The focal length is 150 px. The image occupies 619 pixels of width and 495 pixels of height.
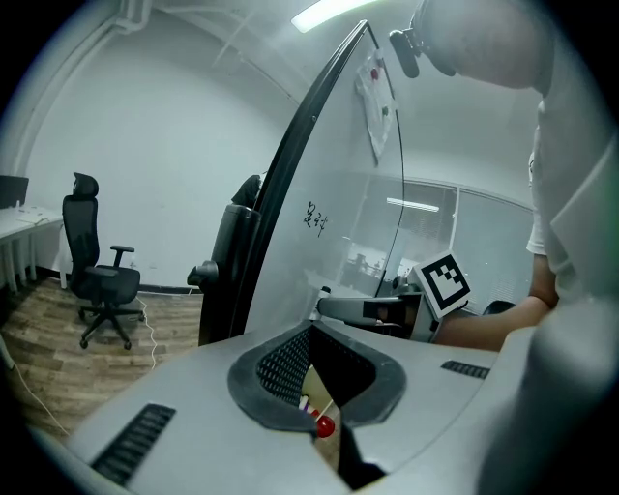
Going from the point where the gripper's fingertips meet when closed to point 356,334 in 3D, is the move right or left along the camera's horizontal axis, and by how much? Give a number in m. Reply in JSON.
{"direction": "right", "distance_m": 0.022}

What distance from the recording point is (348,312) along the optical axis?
0.560ft

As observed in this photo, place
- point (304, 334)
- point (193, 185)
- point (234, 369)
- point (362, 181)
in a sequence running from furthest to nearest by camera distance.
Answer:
1. point (193, 185)
2. point (362, 181)
3. point (304, 334)
4. point (234, 369)

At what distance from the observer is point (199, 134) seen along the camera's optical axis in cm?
119.0

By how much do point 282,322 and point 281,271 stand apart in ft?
0.257

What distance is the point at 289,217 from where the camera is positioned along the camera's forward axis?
14.0cm

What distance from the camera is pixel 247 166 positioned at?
1.751 m

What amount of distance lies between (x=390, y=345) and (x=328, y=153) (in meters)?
0.191

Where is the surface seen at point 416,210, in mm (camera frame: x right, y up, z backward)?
(1352, 494, -1585)

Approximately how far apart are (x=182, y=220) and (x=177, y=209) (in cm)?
14.5

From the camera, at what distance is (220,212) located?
168.2 cm

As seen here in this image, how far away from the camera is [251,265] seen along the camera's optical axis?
0.118 m

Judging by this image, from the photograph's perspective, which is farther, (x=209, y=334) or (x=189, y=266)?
(x=189, y=266)

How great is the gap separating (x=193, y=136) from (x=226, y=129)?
0.426 metres

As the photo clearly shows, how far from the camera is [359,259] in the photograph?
384 mm

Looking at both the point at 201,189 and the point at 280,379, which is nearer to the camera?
the point at 280,379

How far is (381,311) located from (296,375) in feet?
0.400

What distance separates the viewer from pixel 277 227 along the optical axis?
13.1cm

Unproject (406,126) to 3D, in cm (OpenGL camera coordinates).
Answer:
(156.7, 199.2, -168.4)

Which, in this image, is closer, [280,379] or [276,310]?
[280,379]

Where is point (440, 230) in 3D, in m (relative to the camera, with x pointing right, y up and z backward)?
(1.531, 0.218, -1.371)

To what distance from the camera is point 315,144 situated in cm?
13.6

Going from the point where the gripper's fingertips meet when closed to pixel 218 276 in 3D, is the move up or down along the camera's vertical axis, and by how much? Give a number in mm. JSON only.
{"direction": "up", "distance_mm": 34}

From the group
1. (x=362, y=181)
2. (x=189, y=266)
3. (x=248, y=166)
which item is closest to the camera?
(x=362, y=181)

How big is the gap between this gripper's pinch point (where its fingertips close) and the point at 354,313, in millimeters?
79

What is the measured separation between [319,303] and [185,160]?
6.634 ft

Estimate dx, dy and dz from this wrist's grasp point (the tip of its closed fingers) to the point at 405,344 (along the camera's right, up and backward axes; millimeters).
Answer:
(41, 4, 51)
